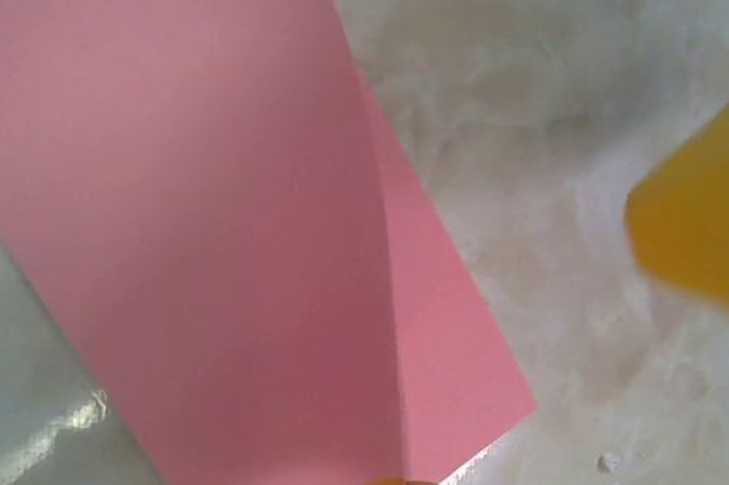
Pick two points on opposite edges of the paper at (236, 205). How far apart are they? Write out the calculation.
Physical size ≈ 9.4 cm
Edges: (45, 301), (389, 129)
Size in pixels = √((389 − 45)² + (301 − 129)²) = 385 px
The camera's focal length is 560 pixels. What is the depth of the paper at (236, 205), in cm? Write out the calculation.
Depth = focal length × physical size ÷ size in pixels = 560 × 9.4 ÷ 385 = 13.7 cm
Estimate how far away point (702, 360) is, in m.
0.194
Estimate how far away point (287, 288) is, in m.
0.141
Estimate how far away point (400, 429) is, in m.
0.151
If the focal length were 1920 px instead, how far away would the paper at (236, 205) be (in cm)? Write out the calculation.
Depth = focal length × physical size ÷ size in pixels = 1920 × 9.4 ÷ 385 = 46.9 cm
